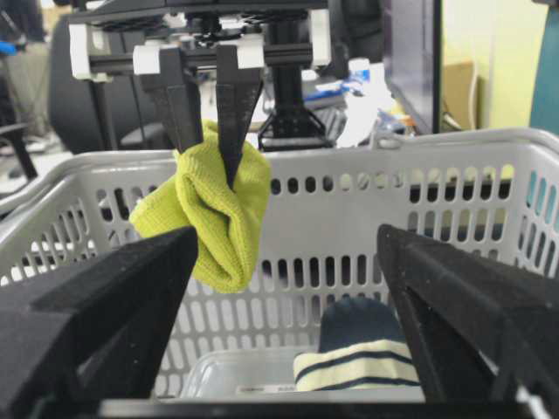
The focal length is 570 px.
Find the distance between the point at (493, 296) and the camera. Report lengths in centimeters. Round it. 9 centimeters
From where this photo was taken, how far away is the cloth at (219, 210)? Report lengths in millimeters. 279 millimeters
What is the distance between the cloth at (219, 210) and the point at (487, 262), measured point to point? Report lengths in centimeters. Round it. 18 centimeters
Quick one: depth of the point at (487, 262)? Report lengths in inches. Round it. 4 inches
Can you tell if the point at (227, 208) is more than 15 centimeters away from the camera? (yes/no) Yes
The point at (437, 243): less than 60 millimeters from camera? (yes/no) No
